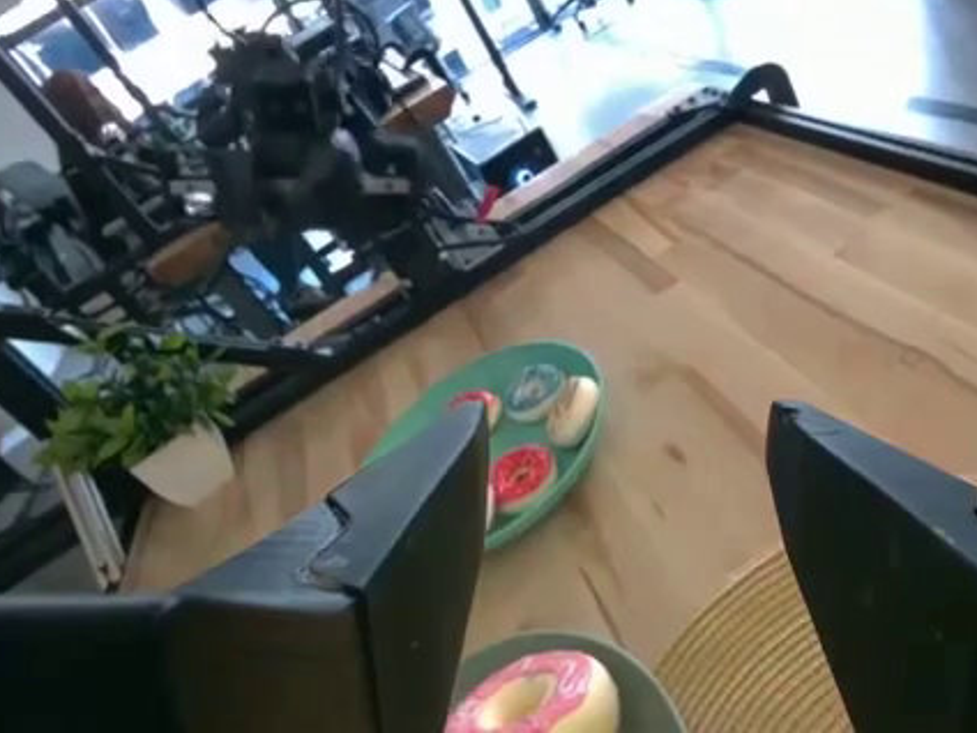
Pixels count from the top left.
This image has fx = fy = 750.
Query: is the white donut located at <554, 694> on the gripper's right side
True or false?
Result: False
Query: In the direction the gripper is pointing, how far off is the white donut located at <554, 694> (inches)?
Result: 5.6 inches
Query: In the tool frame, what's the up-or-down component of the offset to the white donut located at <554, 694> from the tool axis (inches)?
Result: Down: 8.0 inches
